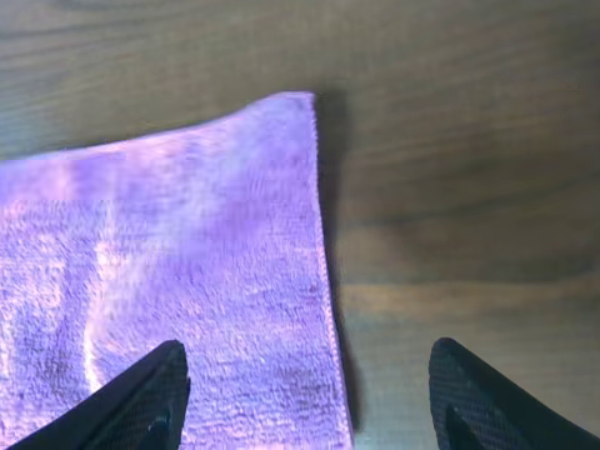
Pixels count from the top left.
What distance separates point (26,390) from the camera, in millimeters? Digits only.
224
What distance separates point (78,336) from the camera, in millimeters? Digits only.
222
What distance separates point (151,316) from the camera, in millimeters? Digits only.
212
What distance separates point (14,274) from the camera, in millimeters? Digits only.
242
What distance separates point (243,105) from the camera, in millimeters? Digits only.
227
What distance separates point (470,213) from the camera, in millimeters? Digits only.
184
